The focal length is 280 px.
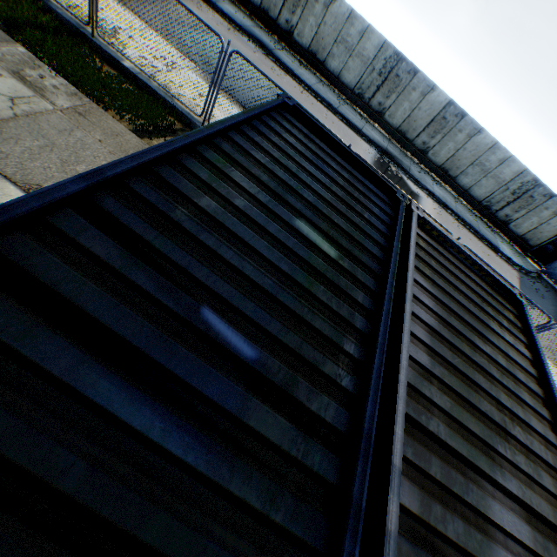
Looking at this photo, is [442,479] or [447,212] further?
[447,212]

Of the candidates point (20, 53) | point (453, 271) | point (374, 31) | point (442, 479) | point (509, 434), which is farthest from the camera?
point (374, 31)

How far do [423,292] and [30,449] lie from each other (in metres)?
3.64

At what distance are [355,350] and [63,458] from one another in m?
1.91

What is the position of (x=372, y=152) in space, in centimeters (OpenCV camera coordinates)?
(523, -697, 1544)

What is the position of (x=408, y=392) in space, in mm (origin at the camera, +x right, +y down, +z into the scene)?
(1109, 975, 2373)

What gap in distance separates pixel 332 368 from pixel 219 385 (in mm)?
876

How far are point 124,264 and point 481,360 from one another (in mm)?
3761

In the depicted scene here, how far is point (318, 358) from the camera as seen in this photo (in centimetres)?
207

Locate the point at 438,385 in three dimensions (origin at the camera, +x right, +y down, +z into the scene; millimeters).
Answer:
(1501, 1010, 2617)

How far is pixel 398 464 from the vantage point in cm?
179

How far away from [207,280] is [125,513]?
125cm

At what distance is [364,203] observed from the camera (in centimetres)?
390

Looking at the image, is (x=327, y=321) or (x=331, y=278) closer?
(x=327, y=321)

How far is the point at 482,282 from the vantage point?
460 cm

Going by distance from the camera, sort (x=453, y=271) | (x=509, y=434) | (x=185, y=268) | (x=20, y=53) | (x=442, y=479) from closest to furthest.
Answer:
(x=185, y=268)
(x=442, y=479)
(x=509, y=434)
(x=453, y=271)
(x=20, y=53)

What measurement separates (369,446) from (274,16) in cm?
2239

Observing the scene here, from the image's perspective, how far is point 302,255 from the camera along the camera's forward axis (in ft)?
8.57

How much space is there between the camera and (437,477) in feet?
6.65

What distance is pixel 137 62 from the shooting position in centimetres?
827

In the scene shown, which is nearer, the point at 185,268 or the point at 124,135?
the point at 185,268

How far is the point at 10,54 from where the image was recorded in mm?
6016

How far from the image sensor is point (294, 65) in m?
16.2
